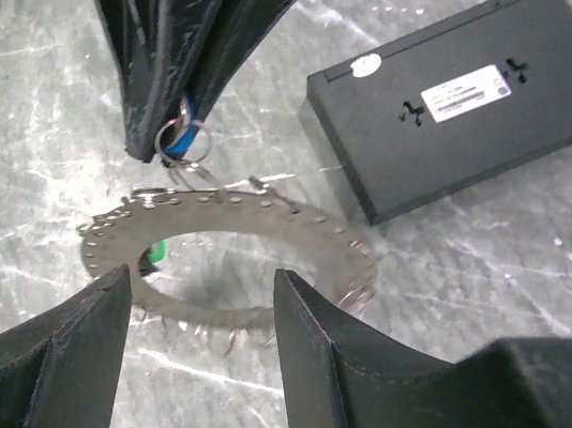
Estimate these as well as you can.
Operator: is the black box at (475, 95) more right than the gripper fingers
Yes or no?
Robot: Yes.
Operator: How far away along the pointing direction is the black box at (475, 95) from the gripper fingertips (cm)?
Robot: 15.0
